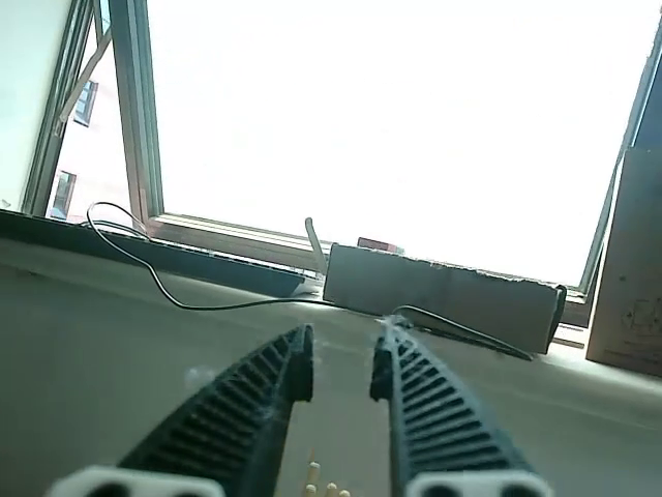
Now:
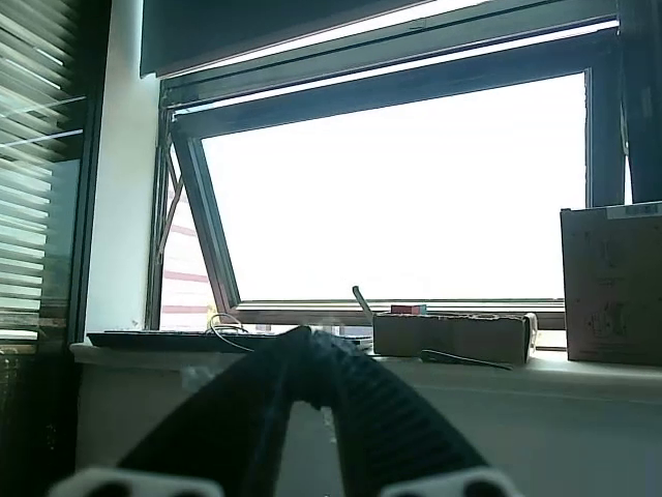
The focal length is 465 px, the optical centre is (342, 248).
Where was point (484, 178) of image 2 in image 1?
[499, 116]
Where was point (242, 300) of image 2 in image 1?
[166, 212]
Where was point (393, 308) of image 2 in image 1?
[361, 241]
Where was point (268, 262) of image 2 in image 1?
[207, 172]
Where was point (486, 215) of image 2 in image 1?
[489, 165]
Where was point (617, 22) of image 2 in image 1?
out of view
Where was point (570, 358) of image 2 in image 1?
[589, 358]
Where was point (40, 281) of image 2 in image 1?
out of view
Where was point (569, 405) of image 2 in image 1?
[593, 423]
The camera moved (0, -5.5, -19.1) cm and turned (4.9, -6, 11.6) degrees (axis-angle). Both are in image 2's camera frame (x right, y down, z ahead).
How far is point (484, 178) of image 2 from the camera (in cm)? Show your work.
In image 1: (499, 116)
Lens distortion: small
Corrected for the turn = (499, 116) rotated by (-4.9, 6, -11.6) degrees = (524, 120)
Disparity in y = 120 - 178 = -58 px
Pixels from centre = 120 - 248 = -128 px
Depth = (focal length * move down - pixels from centre * move ahead) / disparity = (465 * (-5.5) - (-128) * (-19.1)) / (-58) = (-2557.5 - 2444.8) / (-58) = -5002.3 / (-58) = 86.2 cm
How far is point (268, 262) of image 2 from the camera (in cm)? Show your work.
In image 1: (207, 172)
Lens distortion: small
Corrected for the turn = (207, 172) rotated by (-4.9, 6, -11.6) degrees = (251, 236)
Disparity in y = 236 - 262 = -26 px
Pixels from centre = 236 - 248 = -12 px
Depth = (focal length * move down - pixels from centre * move ahead) / disparity = (465 * (-5.5) - (-12) * (-19.1)) / (-26) = (-2557.5 - 229.2) / (-26) = -2786.7 / (-26) = 107.2 cm
